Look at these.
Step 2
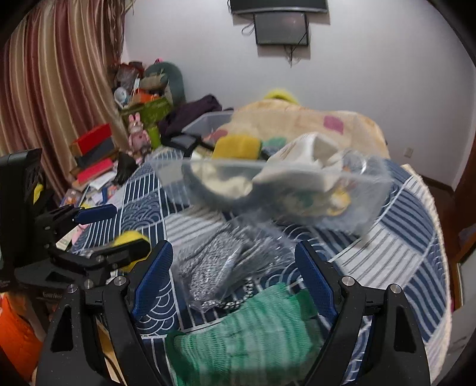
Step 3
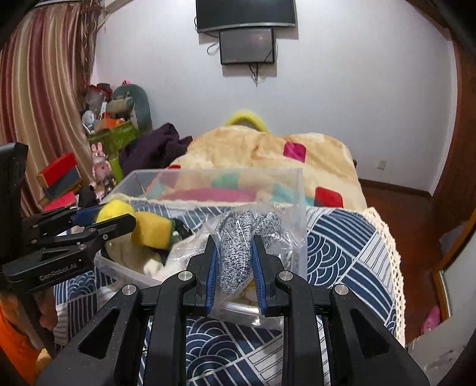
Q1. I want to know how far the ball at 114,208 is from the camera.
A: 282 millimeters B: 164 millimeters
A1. B

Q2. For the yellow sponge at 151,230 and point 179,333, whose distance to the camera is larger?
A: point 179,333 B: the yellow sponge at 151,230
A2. B

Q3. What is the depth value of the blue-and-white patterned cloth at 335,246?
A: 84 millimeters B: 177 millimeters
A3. B

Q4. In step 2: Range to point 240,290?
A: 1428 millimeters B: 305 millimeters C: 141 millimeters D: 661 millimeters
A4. C

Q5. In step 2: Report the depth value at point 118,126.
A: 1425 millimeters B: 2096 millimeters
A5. A

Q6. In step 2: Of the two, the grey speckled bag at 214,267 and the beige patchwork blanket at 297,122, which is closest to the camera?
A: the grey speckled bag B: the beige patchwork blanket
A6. A

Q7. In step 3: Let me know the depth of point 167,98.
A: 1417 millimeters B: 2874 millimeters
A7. A

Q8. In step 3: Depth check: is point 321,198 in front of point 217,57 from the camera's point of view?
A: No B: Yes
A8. B

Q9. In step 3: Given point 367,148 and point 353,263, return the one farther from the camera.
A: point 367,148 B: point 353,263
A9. A

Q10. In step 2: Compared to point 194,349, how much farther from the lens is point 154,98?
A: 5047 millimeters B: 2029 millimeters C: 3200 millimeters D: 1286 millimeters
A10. D

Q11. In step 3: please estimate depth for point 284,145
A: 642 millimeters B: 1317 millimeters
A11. A

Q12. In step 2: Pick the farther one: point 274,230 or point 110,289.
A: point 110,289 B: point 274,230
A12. B

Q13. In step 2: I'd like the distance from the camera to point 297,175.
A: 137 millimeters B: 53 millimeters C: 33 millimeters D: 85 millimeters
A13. A

